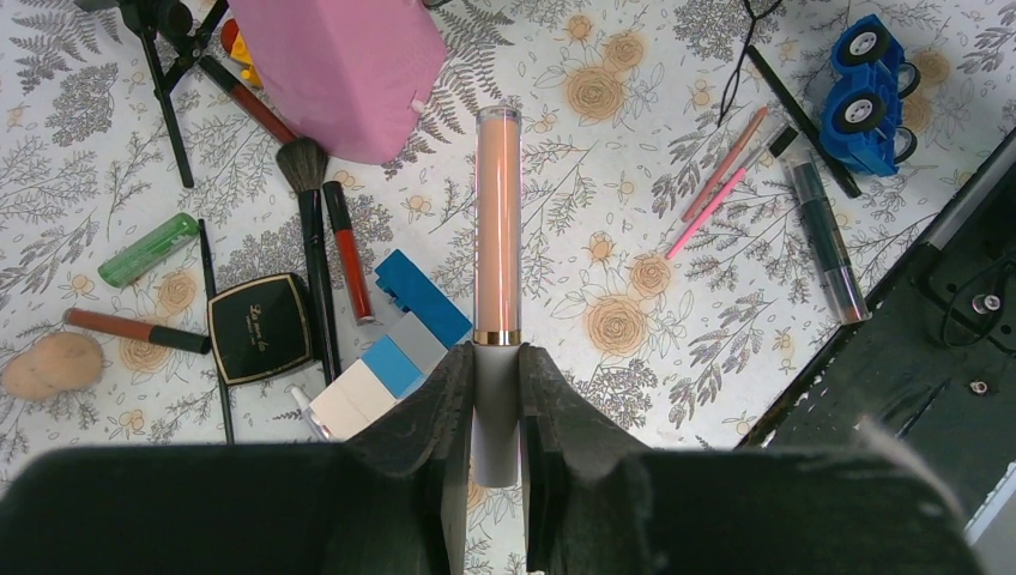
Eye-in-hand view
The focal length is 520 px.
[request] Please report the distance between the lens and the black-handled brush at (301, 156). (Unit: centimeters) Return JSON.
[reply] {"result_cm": 35.9}
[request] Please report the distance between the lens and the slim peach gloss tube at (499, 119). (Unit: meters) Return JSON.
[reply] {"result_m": 0.143}
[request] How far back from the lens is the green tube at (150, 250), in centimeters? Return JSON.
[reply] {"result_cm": 35.4}
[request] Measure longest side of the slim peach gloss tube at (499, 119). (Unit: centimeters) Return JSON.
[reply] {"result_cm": 10.6}
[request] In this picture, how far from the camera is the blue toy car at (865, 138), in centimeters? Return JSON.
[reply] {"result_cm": 31.6}
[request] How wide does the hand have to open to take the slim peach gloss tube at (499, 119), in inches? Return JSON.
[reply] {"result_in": 0.5}
